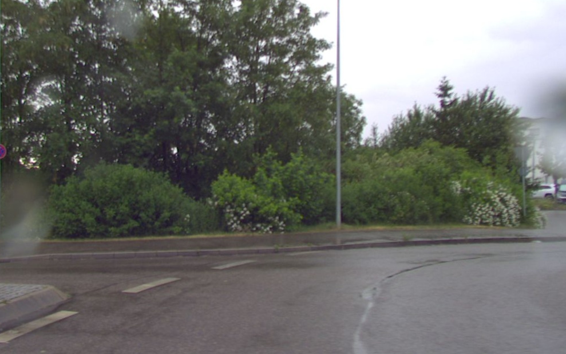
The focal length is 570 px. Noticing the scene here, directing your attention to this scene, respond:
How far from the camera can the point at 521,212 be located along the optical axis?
25163 mm

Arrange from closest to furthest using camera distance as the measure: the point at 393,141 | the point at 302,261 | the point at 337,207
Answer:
1. the point at 302,261
2. the point at 337,207
3. the point at 393,141

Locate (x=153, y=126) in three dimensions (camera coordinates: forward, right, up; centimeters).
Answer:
(2087, -481, 185)

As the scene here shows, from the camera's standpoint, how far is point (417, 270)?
33.8 feet

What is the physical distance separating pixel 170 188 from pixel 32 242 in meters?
4.34

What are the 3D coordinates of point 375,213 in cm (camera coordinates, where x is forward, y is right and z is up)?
(2148, 322, -130)

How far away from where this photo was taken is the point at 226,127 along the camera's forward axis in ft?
71.6

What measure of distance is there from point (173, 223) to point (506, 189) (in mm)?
14270

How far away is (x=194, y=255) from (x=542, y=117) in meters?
74.5

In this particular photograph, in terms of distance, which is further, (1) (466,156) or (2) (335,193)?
(1) (466,156)

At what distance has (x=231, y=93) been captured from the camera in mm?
20942

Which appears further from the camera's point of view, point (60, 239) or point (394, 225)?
point (394, 225)

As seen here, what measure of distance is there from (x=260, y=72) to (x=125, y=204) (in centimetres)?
990

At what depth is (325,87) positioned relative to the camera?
960 inches

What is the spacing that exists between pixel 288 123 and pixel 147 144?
8.42 metres

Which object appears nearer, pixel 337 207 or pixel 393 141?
pixel 337 207

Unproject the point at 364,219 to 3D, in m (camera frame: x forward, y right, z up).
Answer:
(21.33, 2.81, -1.48)

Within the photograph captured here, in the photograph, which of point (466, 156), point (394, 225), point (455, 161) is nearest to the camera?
point (394, 225)

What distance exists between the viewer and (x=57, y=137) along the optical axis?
59.4 ft

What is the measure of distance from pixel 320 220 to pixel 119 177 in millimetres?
7304

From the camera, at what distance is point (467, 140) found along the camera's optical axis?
36765mm

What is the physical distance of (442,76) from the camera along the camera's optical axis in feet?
126

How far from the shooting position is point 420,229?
19.7 m
